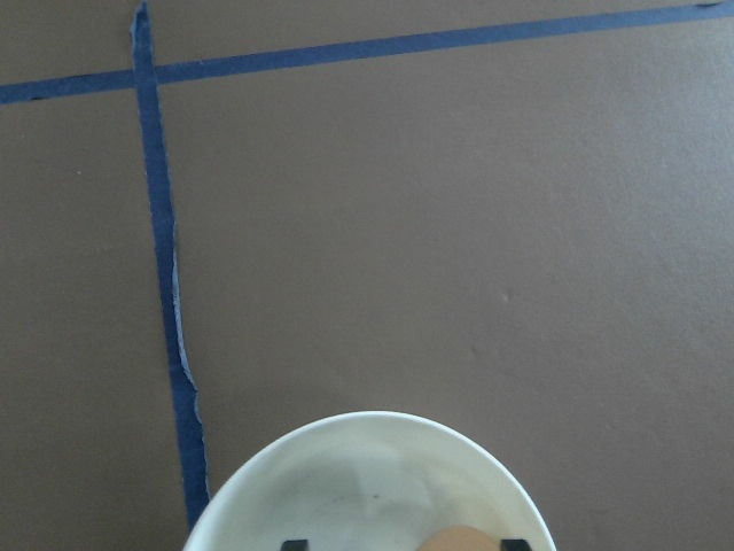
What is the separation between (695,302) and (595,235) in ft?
0.18

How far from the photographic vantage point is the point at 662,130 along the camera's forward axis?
0.858ft

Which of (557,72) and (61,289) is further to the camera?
(557,72)

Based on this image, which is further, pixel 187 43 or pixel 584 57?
pixel 584 57

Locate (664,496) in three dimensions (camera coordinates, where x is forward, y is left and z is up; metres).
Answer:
(0.219, -0.123, -0.090)

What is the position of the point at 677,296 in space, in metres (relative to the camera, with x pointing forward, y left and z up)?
(0.241, -0.140, -0.008)

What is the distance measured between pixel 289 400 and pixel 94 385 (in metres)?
0.08

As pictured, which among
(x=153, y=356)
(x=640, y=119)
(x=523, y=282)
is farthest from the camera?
(x=640, y=119)

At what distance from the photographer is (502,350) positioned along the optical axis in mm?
226

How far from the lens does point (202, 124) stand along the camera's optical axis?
236 mm

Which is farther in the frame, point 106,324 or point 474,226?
point 474,226

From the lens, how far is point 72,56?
0.780 ft

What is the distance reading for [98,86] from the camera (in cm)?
23.6

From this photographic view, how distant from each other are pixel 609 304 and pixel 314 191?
0.14 m

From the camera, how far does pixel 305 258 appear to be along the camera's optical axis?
227mm

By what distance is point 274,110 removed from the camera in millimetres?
241

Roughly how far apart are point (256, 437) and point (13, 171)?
0.494 ft

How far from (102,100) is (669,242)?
264 millimetres

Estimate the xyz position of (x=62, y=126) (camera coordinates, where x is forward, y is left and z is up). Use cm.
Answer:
(23.0, 13.2, 6.6)

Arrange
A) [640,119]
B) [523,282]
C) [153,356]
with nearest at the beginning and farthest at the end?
[153,356]
[523,282]
[640,119]

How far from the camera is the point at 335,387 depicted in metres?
0.21

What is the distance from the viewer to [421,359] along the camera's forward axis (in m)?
0.22

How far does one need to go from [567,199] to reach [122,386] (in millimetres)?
208
